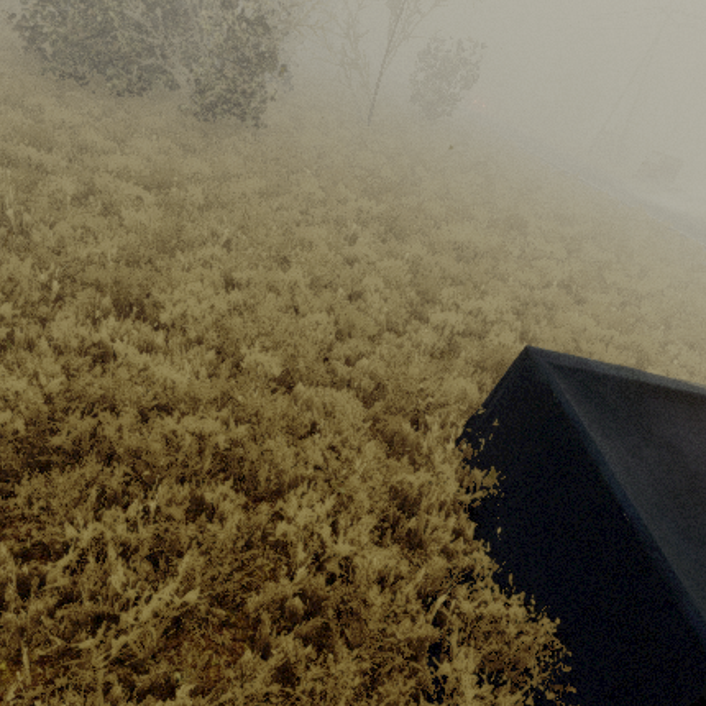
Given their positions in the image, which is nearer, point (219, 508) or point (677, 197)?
point (219, 508)

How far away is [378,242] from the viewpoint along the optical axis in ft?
32.8

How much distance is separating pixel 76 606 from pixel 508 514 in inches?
124

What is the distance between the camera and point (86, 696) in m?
3.16

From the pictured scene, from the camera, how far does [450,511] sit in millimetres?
4747

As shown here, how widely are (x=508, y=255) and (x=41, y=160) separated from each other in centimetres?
866

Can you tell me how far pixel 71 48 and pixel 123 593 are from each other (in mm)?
16236

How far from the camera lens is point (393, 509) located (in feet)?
15.6

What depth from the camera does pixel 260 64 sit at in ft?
41.8

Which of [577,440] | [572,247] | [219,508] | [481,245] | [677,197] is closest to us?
[577,440]

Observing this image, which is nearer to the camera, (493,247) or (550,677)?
(550,677)

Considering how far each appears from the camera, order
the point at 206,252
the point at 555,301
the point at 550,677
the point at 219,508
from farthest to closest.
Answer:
1. the point at 555,301
2. the point at 206,252
3. the point at 219,508
4. the point at 550,677

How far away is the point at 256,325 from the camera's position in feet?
19.4

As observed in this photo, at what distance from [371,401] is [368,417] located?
652mm

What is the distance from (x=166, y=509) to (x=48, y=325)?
2.43m

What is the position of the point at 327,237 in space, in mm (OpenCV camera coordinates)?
(-398, -2000, 9077)

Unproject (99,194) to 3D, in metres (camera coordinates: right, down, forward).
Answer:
(-3.84, -2.44, 8.46)

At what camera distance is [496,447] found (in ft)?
16.4

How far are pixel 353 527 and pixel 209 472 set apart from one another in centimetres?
150

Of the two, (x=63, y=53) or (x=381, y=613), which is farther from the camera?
(x=63, y=53)

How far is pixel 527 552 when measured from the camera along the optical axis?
4011 mm
